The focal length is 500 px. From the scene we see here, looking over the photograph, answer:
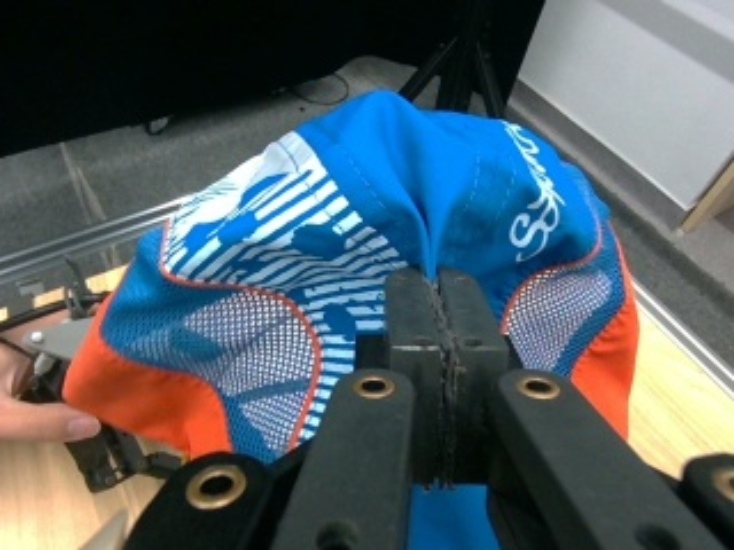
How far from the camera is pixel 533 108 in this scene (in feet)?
5.446

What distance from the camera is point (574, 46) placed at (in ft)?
4.684

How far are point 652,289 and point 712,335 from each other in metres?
0.174

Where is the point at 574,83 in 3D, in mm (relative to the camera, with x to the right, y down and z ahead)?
(631, -582, 1486)

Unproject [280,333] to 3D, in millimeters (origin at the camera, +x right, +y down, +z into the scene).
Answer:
(-24, 17, 143)

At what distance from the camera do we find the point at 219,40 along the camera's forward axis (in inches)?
52.70

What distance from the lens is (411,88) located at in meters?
1.452

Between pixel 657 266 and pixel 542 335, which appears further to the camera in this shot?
pixel 657 266

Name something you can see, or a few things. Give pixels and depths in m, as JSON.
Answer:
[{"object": "cap", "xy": [393, 230], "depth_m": 0.120}]

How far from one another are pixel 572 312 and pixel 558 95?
1.621 m

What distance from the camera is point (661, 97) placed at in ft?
4.204

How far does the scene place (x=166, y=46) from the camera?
4.206 feet

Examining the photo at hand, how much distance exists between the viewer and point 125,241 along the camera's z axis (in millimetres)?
1292

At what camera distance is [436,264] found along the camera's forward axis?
0.124 meters

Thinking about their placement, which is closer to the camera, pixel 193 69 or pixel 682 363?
pixel 682 363

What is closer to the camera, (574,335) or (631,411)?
(574,335)

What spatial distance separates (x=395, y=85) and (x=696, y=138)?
0.977 m

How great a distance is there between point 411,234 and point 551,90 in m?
1.663
